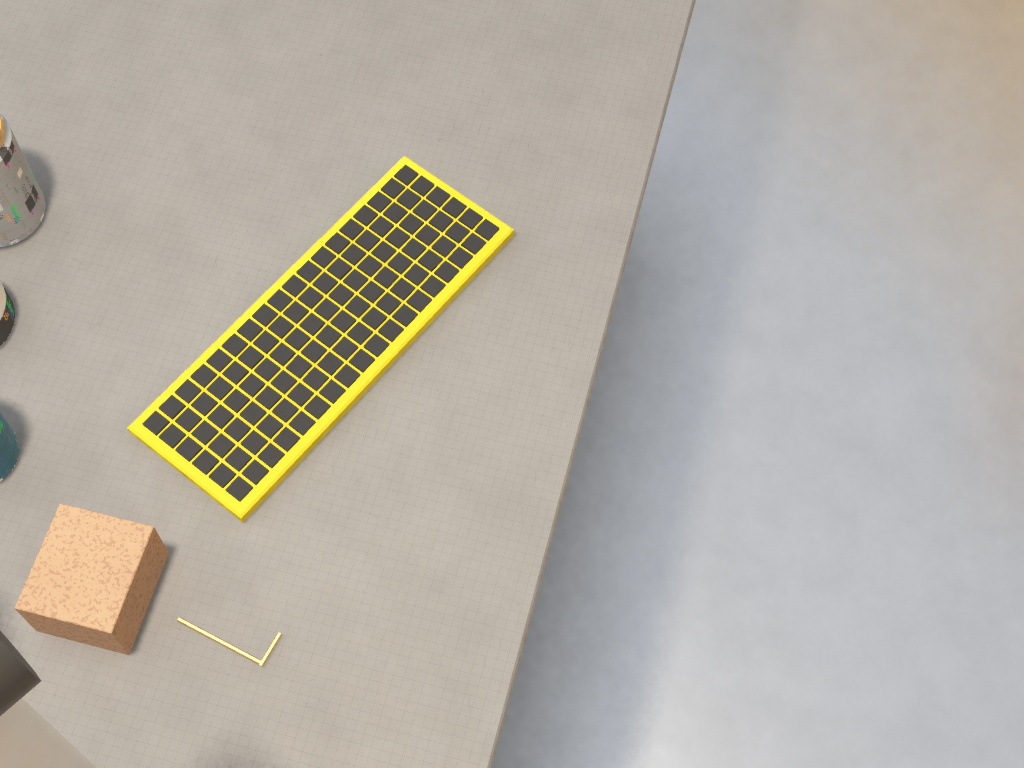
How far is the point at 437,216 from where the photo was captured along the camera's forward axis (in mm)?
1269

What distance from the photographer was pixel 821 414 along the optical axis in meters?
1.89

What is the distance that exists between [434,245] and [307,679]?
1.310ft

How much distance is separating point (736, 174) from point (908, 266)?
0.922 ft

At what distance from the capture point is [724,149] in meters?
2.08

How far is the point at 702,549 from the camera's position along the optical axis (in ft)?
5.90

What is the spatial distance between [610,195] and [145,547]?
0.53 m

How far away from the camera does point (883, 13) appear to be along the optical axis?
2.21 meters

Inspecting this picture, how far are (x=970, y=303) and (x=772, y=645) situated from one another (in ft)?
1.93

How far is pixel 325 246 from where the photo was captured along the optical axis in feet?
4.12

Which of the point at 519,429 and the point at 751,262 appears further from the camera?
the point at 751,262

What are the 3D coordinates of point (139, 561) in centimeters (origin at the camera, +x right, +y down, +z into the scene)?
(-28.4, 13.5, 107.2)

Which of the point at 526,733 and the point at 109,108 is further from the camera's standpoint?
the point at 526,733

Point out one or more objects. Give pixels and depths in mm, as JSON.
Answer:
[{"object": "hex key", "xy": [231, 646], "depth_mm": 1099}, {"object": "box", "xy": [93, 579], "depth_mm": 1064}]

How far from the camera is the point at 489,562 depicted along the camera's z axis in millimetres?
1138

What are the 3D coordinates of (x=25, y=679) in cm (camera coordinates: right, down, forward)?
(-21.0, 12.7, 60.6)

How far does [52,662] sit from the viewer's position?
3.593 feet

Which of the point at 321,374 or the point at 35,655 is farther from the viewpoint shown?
the point at 321,374
